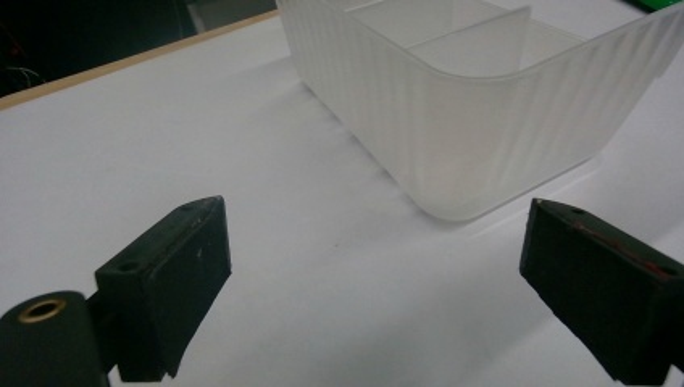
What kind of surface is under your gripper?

A white tabletop

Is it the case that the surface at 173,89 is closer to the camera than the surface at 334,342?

No.

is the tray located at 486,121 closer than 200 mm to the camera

Yes.

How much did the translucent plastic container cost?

Can't tell from the photo

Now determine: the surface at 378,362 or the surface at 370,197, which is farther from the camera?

surface at 370,197

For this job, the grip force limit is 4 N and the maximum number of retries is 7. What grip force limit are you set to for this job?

The grip force limit is 4 N.

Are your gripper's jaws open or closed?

My gripper's jaws are open, with a wide gap between them.

